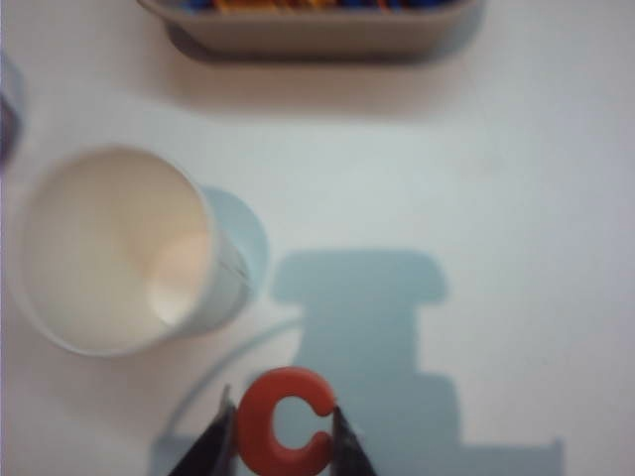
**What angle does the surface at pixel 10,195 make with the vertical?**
About 90 degrees

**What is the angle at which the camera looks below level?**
About 75 degrees

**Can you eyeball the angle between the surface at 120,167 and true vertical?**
About 13 degrees

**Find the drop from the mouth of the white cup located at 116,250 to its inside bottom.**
About 8.2 centimeters

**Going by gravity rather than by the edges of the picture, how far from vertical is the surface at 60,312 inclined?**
About 6 degrees

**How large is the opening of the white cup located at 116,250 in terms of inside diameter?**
About 6.9 centimeters

